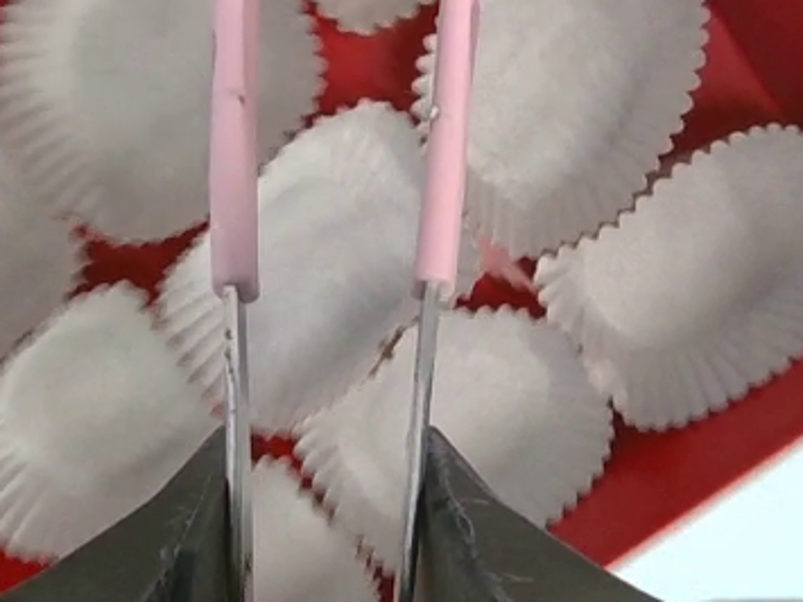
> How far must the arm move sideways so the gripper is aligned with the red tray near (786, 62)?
right: 107 mm
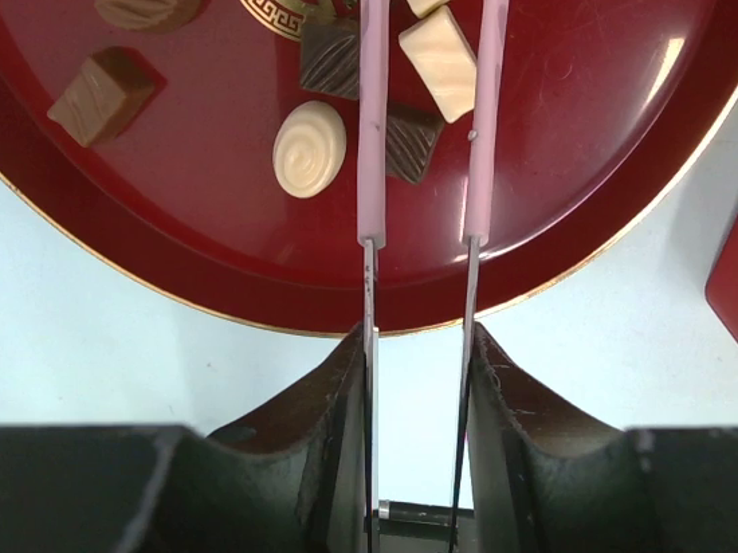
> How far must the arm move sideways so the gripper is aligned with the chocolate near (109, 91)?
left: 115 mm
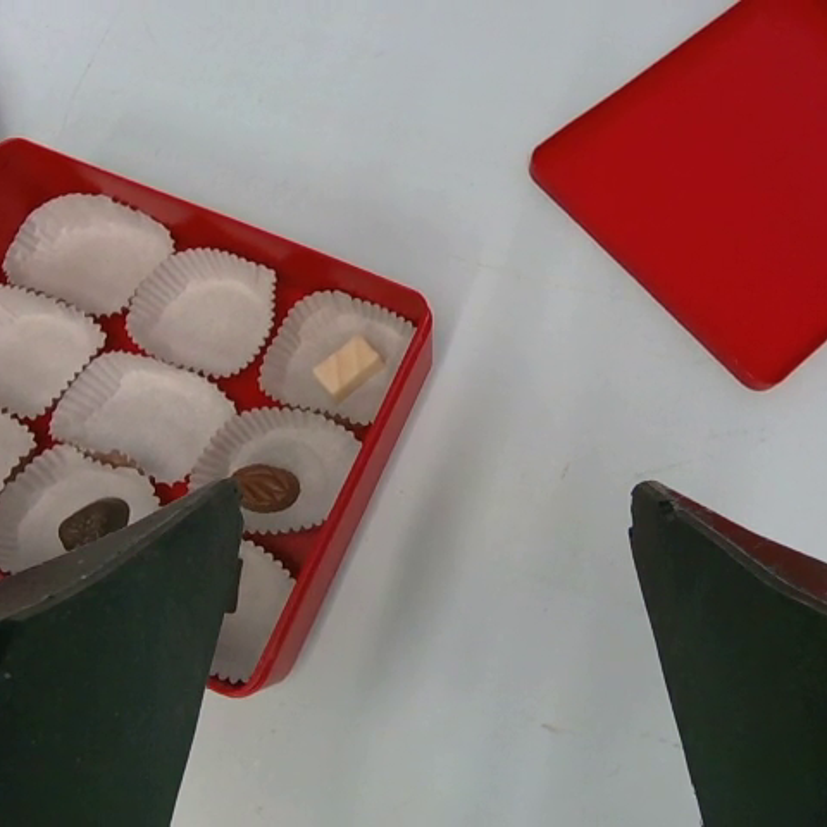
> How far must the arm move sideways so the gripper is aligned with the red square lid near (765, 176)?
right: 205 mm
